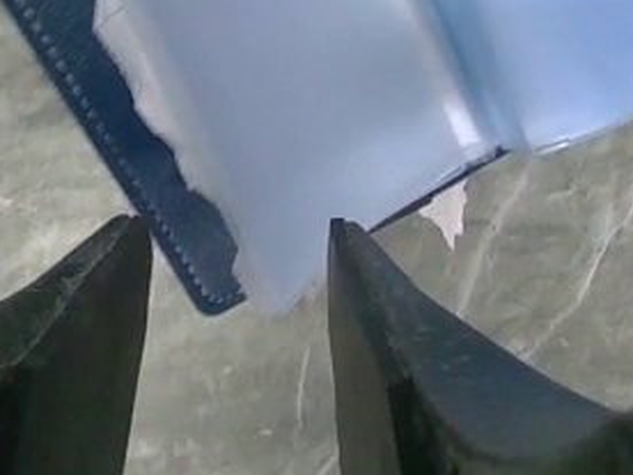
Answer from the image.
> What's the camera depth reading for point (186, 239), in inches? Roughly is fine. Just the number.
7
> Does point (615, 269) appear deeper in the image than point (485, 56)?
yes
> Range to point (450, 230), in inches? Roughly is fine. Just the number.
8
